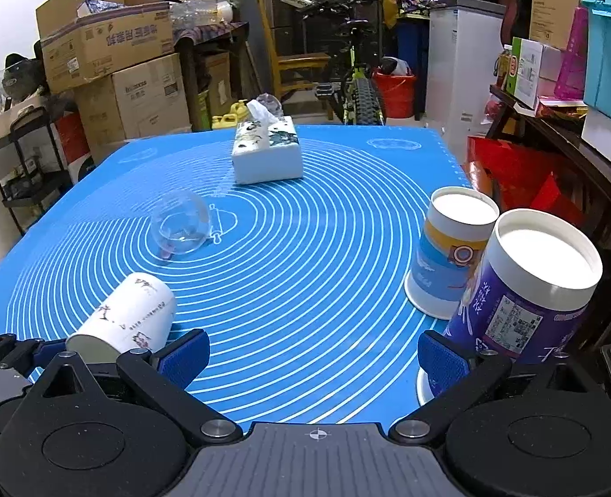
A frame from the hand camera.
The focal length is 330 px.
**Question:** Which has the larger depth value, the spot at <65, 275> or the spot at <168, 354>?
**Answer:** spot at <65, 275>

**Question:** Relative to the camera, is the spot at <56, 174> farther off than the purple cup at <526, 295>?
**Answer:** Yes.

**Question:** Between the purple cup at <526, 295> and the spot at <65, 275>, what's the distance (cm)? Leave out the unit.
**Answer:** 42.5

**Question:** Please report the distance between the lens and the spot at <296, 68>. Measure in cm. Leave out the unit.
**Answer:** 194.0

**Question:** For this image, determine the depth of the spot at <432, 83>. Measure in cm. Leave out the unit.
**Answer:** 162.1

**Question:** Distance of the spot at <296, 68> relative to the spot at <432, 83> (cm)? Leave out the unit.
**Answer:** 88.2

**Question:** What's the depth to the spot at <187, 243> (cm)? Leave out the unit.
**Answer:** 32.9

